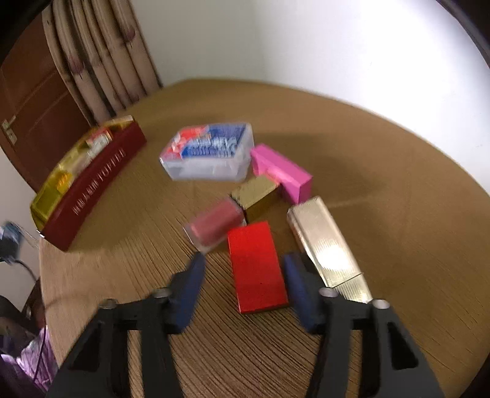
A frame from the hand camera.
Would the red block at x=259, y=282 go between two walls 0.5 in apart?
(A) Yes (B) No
B
